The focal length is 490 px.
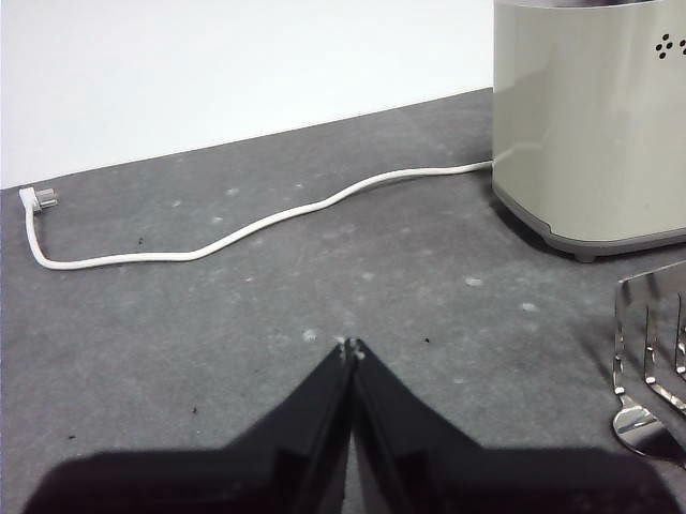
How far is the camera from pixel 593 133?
29.6 centimetres

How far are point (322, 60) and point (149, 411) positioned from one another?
57.2cm

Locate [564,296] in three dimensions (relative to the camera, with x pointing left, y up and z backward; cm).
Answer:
(-14.1, -2.6, -32.4)

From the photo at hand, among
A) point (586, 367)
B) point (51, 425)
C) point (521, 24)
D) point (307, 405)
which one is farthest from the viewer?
point (521, 24)

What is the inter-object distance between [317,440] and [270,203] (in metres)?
0.453

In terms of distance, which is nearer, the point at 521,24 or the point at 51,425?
the point at 51,425

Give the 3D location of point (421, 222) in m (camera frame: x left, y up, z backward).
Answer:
(-0.063, 0.032, -0.437)

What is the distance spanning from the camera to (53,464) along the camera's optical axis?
269 mm

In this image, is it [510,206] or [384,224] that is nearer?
[510,206]

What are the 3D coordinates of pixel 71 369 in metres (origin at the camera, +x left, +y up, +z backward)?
(0.191, -0.077, -0.335)

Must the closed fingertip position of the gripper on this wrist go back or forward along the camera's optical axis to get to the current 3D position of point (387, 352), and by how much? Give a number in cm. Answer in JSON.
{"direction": "forward", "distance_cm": 17.0}

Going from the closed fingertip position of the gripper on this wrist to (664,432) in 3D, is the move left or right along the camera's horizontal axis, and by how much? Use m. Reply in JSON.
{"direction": "right", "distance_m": 0.148}

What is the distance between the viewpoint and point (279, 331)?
1.102ft

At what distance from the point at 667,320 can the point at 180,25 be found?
64.6cm

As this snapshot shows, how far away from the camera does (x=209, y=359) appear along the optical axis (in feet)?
1.058

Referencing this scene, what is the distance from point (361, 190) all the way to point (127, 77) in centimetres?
38.6

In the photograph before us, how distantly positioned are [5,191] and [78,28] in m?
0.250

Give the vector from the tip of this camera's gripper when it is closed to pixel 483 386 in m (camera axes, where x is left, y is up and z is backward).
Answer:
(-0.074, -0.044, -0.138)

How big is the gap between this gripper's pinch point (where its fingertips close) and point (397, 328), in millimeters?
192

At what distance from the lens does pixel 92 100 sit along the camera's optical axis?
2.183 feet

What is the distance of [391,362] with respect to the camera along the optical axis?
29.5 centimetres

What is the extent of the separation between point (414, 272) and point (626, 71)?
0.609 ft

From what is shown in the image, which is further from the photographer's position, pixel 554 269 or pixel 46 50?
pixel 46 50

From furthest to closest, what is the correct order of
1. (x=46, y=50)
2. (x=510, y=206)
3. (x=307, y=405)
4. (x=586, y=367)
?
(x=46, y=50)
(x=510, y=206)
(x=586, y=367)
(x=307, y=405)

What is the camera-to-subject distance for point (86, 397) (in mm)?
310

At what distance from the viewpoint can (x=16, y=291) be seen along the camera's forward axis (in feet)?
1.435

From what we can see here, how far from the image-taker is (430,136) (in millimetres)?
626
